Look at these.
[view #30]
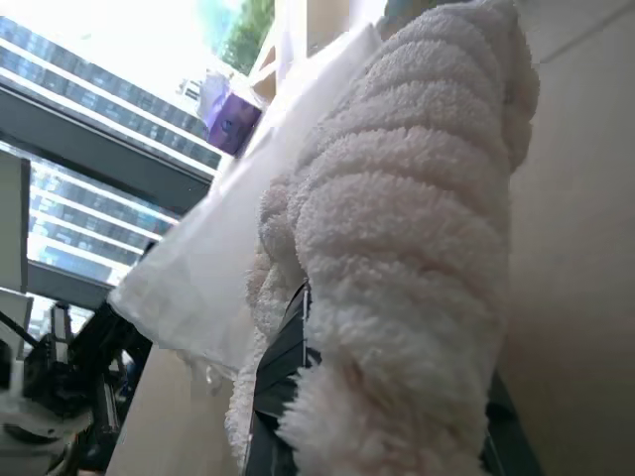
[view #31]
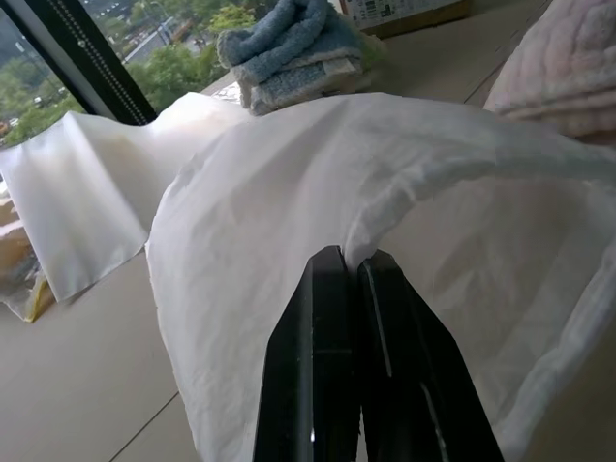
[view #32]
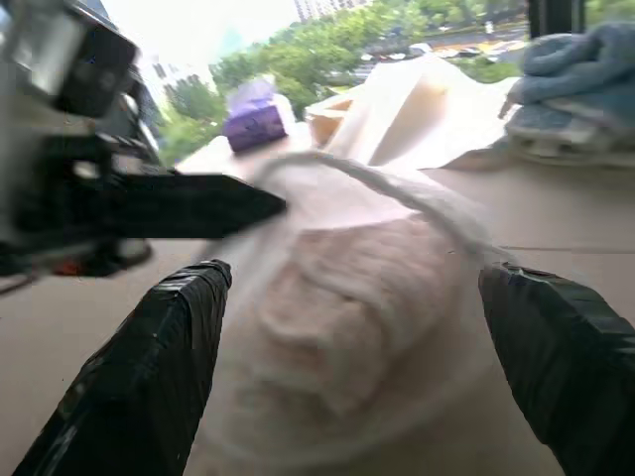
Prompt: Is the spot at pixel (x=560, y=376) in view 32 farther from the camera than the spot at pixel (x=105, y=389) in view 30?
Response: No

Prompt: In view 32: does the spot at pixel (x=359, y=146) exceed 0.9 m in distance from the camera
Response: No

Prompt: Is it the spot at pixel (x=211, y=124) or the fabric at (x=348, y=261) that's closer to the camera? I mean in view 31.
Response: fabric at (x=348, y=261)

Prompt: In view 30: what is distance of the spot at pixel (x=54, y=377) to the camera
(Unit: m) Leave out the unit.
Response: 0.262

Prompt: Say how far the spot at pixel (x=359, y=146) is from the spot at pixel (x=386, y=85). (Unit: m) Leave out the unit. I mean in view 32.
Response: 0.092

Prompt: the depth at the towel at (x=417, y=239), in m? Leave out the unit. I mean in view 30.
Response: 0.057

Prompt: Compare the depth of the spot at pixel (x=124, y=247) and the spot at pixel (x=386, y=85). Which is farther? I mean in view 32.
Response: spot at pixel (x=386, y=85)

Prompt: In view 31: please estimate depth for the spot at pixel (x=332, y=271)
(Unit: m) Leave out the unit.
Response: 0.076

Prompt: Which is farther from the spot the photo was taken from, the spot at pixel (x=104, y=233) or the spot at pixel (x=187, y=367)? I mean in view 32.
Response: spot at pixel (x=104, y=233)

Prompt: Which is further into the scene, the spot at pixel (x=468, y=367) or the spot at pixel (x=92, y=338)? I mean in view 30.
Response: spot at pixel (x=92, y=338)

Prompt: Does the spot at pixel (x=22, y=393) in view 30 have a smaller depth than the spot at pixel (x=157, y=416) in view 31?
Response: No

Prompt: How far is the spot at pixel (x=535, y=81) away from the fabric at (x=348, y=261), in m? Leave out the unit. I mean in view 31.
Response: 0.193

